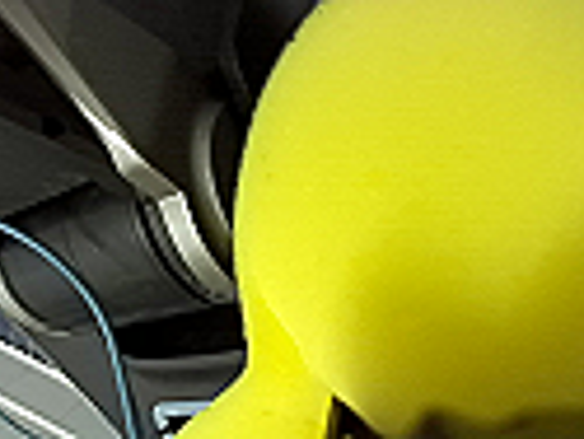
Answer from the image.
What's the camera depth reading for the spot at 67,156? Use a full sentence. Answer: The depth of the spot at 67,156 is 0.169 metres.
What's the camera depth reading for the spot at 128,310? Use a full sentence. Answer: The depth of the spot at 128,310 is 0.235 metres.
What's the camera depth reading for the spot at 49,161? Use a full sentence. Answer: The depth of the spot at 49,161 is 0.171 metres.
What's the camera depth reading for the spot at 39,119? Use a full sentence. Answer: The depth of the spot at 39,119 is 0.160 metres.
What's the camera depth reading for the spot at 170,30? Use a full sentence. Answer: The depth of the spot at 170,30 is 0.293 metres.
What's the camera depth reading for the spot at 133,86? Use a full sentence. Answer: The depth of the spot at 133,86 is 0.184 metres.
